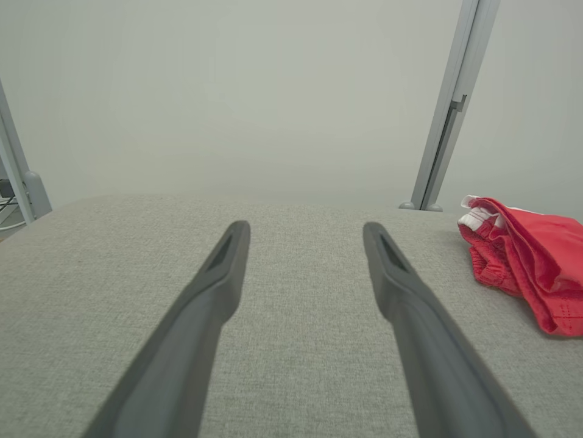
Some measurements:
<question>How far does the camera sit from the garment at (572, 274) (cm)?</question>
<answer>around 21.8 cm</answer>
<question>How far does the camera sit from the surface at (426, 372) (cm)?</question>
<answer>around 5.9 cm</answer>
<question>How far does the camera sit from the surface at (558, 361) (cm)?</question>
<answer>around 20.6 cm</answer>
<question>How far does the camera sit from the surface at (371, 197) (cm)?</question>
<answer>around 73.3 cm</answer>
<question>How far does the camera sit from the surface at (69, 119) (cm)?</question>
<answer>around 70.8 cm</answer>
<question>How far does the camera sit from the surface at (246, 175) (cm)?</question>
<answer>around 73.6 cm</answer>
